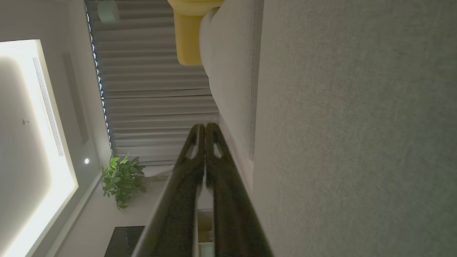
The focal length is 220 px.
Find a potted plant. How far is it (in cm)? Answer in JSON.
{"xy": [122, 178], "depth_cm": 335.0}
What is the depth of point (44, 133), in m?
2.666
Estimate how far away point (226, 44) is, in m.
0.749
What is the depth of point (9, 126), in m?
2.177
